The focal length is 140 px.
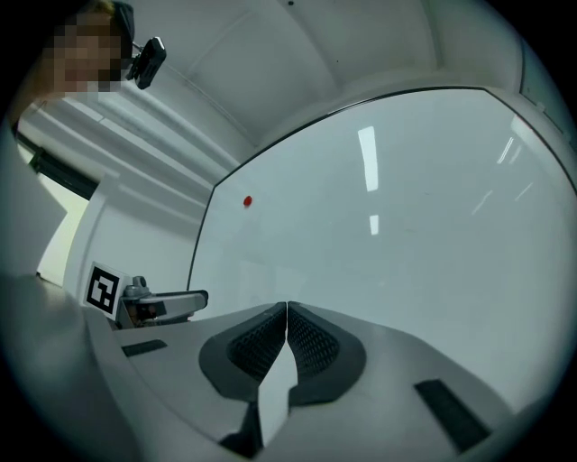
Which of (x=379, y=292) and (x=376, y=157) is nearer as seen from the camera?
(x=379, y=292)

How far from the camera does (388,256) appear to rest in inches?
5.85

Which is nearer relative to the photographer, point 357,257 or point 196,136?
point 357,257

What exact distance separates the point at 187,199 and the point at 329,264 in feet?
4.26

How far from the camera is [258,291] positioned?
9.56 inches

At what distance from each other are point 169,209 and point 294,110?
187.8 centimetres

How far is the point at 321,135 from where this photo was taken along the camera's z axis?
30.6cm

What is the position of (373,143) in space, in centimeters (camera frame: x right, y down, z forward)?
(16.8, -17.9, 21.4)

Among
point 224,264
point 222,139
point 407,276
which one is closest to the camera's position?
point 407,276

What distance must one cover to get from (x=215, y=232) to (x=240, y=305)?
0.27 metres

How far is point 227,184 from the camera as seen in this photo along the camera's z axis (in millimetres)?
525

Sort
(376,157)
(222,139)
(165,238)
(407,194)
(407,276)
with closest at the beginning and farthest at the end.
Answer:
(407,276)
(407,194)
(376,157)
(165,238)
(222,139)

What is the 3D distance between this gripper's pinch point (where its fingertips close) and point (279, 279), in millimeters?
123

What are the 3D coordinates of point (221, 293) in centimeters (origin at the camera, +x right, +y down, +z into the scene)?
(-16.7, 14.9, 30.2)

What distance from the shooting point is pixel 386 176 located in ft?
0.60

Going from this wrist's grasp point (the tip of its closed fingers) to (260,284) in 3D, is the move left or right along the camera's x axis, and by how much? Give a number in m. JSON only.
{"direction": "left", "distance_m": 0.047}

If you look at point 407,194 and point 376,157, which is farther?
point 376,157

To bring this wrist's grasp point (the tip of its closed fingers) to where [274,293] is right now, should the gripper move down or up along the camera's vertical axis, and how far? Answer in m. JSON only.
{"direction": "down", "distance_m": 0.050}

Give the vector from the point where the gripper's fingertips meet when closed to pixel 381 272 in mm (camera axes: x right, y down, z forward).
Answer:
(123, -5, 40)

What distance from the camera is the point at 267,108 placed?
1.40 metres

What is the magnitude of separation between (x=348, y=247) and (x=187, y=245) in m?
1.20

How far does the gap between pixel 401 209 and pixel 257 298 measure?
0.908 feet

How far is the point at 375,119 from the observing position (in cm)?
22.8

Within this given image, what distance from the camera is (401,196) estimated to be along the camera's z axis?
0.16m

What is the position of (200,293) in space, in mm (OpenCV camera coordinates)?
(-139, 95, 183)

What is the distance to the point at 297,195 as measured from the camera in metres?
0.28

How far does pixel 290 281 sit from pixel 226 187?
1.576 ft
